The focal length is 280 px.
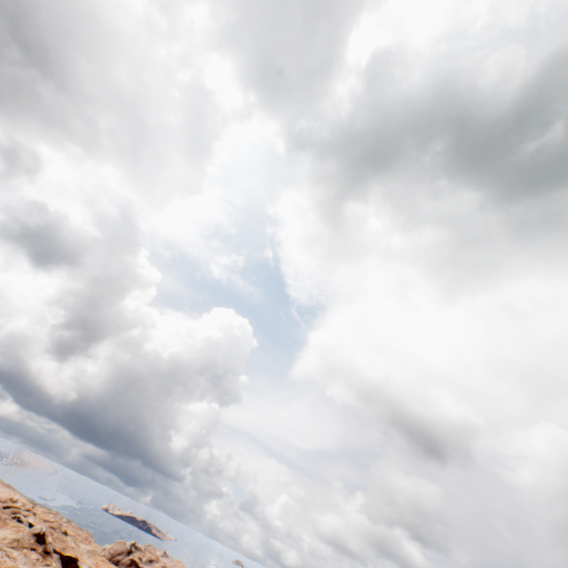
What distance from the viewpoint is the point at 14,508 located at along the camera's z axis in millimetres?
55344

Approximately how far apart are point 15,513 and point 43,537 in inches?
516

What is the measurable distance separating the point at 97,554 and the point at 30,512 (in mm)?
29166

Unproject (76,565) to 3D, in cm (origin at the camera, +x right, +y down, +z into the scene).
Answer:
(-3963, 5389, 5431)

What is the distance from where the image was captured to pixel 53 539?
59844mm

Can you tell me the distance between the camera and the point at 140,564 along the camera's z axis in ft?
239

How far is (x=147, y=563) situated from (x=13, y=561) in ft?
192

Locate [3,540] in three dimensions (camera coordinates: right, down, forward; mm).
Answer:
(-43720, 39979, 44344)

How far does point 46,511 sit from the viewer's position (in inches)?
2630

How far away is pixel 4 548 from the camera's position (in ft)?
128

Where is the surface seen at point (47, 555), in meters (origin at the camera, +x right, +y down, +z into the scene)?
(-38.83, 44.51, 46.62)

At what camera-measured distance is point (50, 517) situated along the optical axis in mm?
64688

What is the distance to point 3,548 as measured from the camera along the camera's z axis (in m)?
39.2

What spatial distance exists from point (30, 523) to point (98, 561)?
18348 millimetres

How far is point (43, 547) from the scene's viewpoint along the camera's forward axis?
4678 centimetres

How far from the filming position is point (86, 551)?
66.1m
